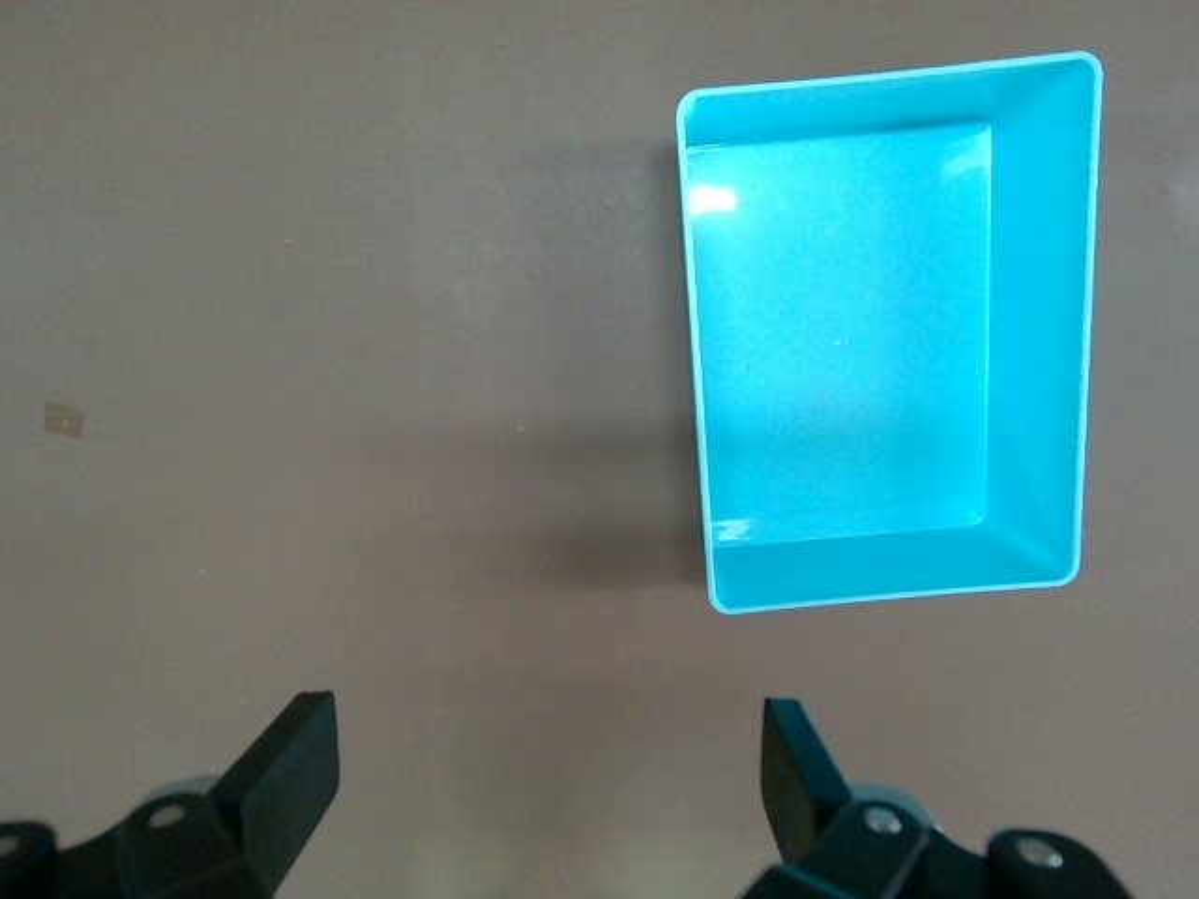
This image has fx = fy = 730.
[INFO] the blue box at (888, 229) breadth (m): 0.25
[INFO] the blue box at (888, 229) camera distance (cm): 52
